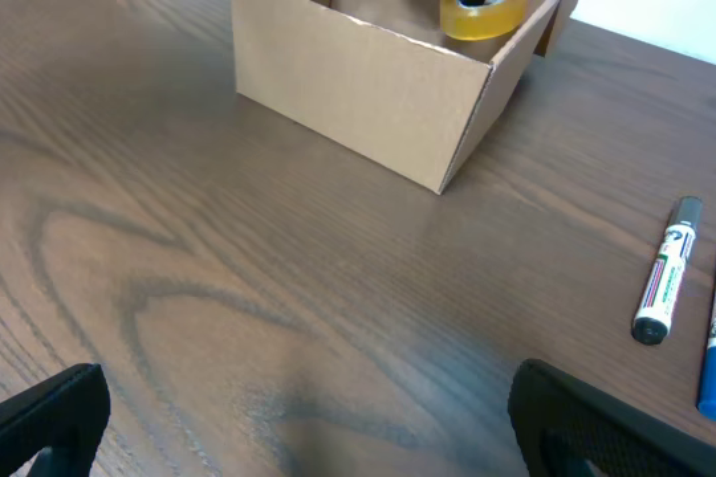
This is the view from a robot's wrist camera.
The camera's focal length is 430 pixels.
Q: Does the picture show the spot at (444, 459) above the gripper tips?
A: No.
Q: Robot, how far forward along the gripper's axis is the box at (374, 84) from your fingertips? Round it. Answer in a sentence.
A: In the gripper's forward direction, the gap from the tips to the box measures 22 cm.
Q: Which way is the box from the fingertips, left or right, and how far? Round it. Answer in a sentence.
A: The off-center distance of the box from the gripper centerline is 4 cm right.
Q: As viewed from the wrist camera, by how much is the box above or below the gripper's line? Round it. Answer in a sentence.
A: To bring the jaws onto the box vertically in the wrist view, the gripper should travel 5 cm up.
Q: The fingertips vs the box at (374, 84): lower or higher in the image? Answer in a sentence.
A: The fingertips are lower in the image.
